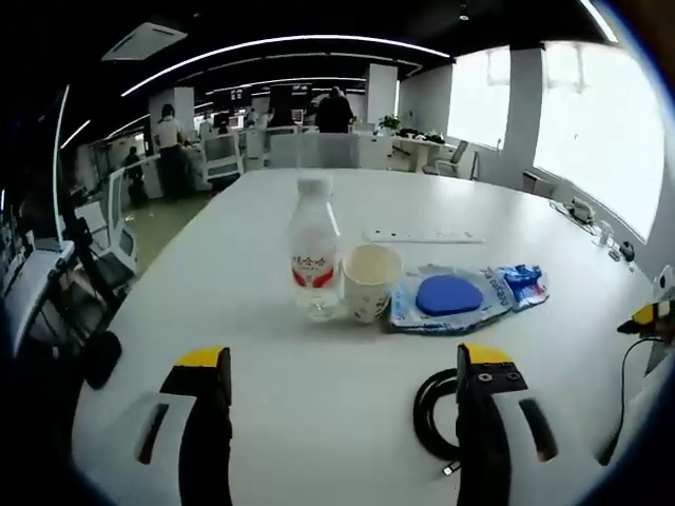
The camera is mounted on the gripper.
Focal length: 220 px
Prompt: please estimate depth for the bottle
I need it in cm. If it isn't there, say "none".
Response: 21 centimeters

